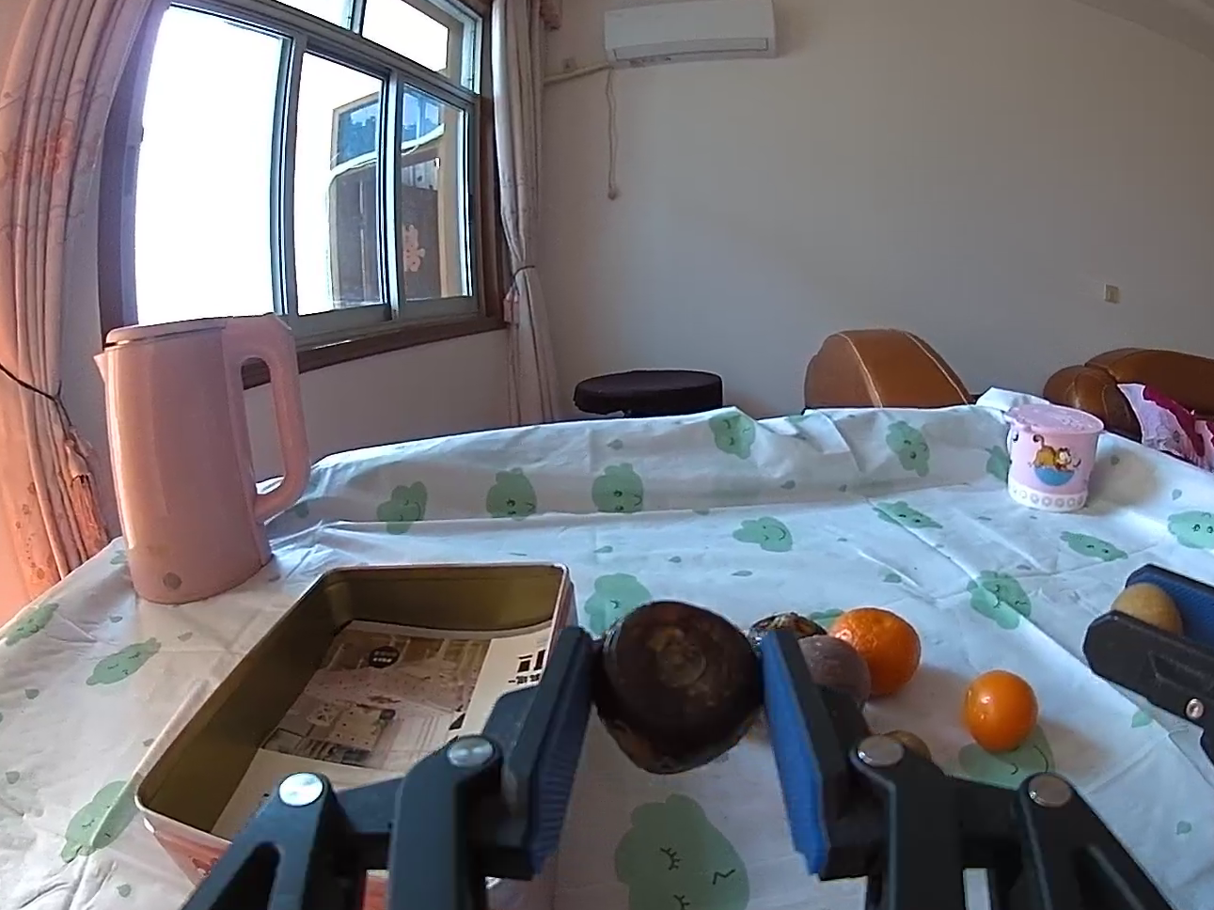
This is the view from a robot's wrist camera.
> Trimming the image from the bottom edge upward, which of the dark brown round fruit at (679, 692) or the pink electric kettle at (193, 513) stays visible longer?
the pink electric kettle
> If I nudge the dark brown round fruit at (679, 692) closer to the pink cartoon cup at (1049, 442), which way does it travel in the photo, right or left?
right
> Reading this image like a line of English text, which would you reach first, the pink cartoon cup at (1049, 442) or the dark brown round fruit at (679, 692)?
the dark brown round fruit
